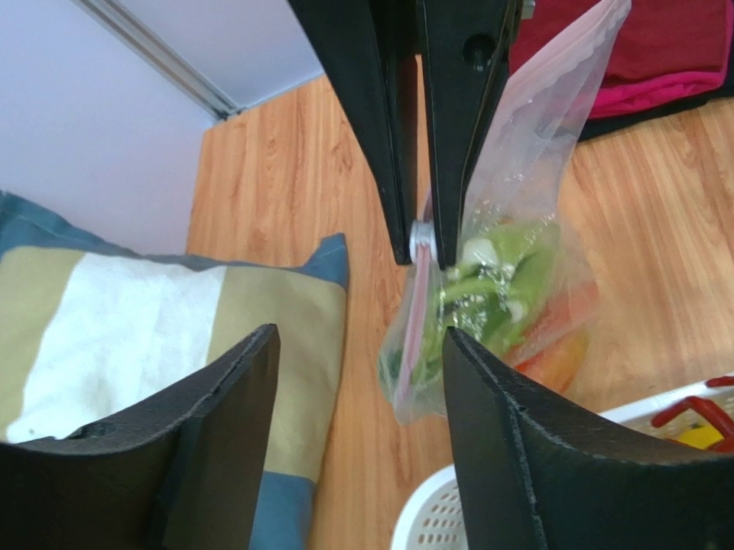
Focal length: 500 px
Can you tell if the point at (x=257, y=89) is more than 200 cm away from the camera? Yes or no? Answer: no
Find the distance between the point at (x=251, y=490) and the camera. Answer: 11.1 cm
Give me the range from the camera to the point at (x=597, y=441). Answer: 6.9 cm
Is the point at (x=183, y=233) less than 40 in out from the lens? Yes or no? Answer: yes
